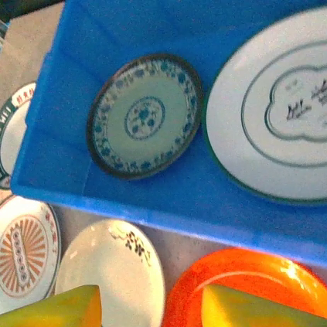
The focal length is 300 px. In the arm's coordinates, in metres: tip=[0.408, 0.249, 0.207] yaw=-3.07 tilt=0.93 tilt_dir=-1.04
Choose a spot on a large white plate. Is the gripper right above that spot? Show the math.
Large white plate: at (300, 100)
Going straight down, the gripper lands at: (266, 296)
Offset right in the image: about 0.052 m
Offset up in the image: about 0.160 m
Image right, in the arm's axes = (cos(yaw), sin(yaw)) = (cos(-3.07), sin(-3.07)) = (-0.997, -0.072)
Image up, in the arm's axes = (-sin(yaw), cos(yaw)) = (0.072, -0.997)
Move = offset right * image right + offset up * image up = 0.052 * (-0.997, -0.072) + 0.160 * (0.072, -0.997) = (-0.040, -0.163) m
New position = tip + move = (0.408, 0.249) + (-0.040, -0.163) = (0.368, 0.086) m
Length of the move = sqrt((-0.040)^2 + (-0.163)^2) = 0.168 m
Lined up (within 0.02 m)? 0.168 >= 0.02, so no
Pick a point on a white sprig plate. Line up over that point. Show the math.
White sprig plate: at (122, 278)
Going straight down, the gripper lands at: (266, 296)
Offset right in the image: about -0.149 m
Offset up in the image: about 0.020 m
Image right, in the arm's axes = (cos(yaw), sin(yaw)) = (cos(-3.07), sin(-3.07)) = (-0.997, -0.072)
Image up, in the arm's axes = (-sin(yaw), cos(yaw)) = (0.072, -0.997)
Move = offset right * image right + offset up * image up = -0.149 * (-0.997, -0.072) + 0.020 * (0.072, -0.997) = (0.150, -0.009) m
New position = tip + move = (0.408, 0.249) + (0.150, -0.009) = (0.558, 0.240) m
Length of the move = sqrt(0.150^2 + (-0.009)^2) = 0.150 m
Lined up before moving (within 0.02 m)? 0.150 >= 0.02, so no
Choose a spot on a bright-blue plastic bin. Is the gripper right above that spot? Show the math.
Bright-blue plastic bin: at (246, 212)
Going straight down, the gripper lands at: (266, 296)
Offset right in the image: about -0.010 m
Offset up in the image: about 0.071 m
Image right, in the arm's axes = (cos(yaw), sin(yaw)) = (cos(-3.07), sin(-3.07)) = (-0.997, -0.072)
Image up, in the arm's axes = (-sin(yaw), cos(yaw)) = (0.072, -0.997)
Move = offset right * image right + offset up * image up = -0.010 * (-0.997, -0.072) + 0.071 * (0.072, -0.997) = (0.015, -0.070) m
New position = tip + move = (0.408, 0.249) + (0.015, -0.070) = (0.423, 0.179) m
Length of the move = sqrt(0.015^2 + (-0.070)^2) = 0.072 m
Lined up (within 0.02 m)? 0.072 >= 0.02, so no
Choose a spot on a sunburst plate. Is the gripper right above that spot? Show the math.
Sunburst plate: at (18, 255)
Going straight down, the gripper lands at: (266, 296)
Offset right in the image: about -0.326 m
Offset up in the image: about 0.055 m
Image right, in the arm's axes = (cos(yaw), sin(yaw)) = (cos(-3.07), sin(-3.07)) = (-0.997, -0.072)
Image up, in the arm's axes = (-sin(yaw), cos(yaw)) = (0.072, -0.997)
Move = offset right * image right + offset up * image up = -0.326 * (-0.997, -0.072) + 0.055 * (0.072, -0.997) = (0.329, -0.031) m
New position = tip + move = (0.408, 0.249) + (0.329, -0.031) = (0.737, 0.218) m
Length of the move = sqrt(0.329^2 + (-0.031)^2) = 0.330 m
Lined up (within 0.02 m)? 0.330 >= 0.02, so no
